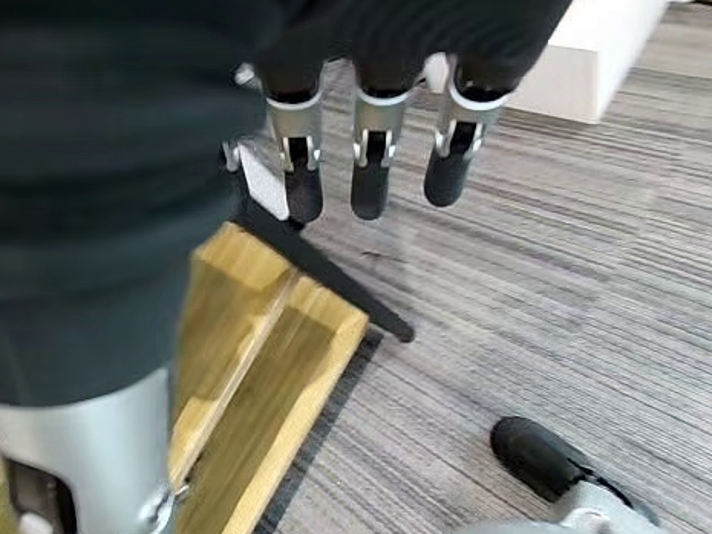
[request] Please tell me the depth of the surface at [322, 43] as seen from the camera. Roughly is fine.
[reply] 7 centimetres
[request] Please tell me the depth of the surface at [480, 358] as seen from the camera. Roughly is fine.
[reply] 62 centimetres
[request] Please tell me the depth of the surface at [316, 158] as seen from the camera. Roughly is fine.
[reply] 15 centimetres
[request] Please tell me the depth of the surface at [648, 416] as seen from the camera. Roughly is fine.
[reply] 54 centimetres
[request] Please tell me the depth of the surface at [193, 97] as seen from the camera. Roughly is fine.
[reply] 5 centimetres
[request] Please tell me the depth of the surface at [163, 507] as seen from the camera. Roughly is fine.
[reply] 7 centimetres
